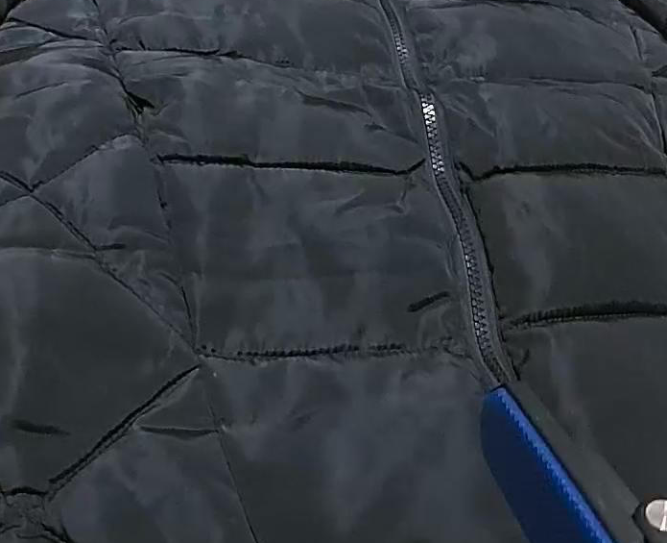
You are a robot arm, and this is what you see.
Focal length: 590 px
The depth of the point at (375, 119) is 11.0 inches.
The estimated depth of the point at (433, 187) from the camera is 10.4 inches.
The camera sees the point at (223, 527) at a depth of 6.8 inches.
The distance separating the point at (162, 441) and the point at (375, 119) is roughly 7.0 inches.
